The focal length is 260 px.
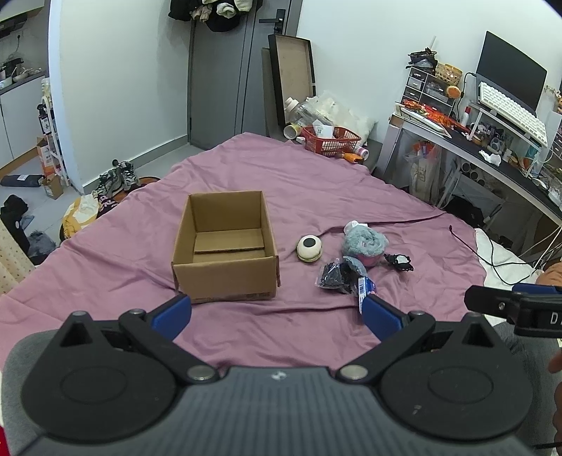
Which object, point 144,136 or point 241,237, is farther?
point 144,136

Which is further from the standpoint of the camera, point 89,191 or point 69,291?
point 89,191

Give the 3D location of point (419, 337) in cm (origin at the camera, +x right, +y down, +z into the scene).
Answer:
(4.6, 3.4, 7.1)

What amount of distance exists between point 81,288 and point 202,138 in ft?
5.26

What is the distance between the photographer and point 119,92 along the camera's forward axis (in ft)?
3.65

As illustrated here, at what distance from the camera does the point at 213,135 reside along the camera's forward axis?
169.0cm

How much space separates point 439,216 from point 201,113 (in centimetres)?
160.3

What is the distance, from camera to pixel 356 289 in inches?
17.40

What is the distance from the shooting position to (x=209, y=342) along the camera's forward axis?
35.5 centimetres

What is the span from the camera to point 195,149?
1.78 m

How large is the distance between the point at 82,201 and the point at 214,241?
0.95m

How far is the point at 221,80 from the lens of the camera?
1410mm

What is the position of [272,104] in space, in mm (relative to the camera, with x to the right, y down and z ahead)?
(-19, -524, 960)

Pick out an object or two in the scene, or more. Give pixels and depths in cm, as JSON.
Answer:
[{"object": "open cardboard box", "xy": [224, 246], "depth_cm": 50.9}, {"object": "purple bedsheet", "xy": [246, 168], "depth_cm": 73.5}]

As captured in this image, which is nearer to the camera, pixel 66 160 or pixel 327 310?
pixel 327 310

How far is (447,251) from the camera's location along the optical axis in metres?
0.59

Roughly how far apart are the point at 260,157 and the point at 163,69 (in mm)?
1139

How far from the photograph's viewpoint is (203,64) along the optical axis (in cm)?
139.1
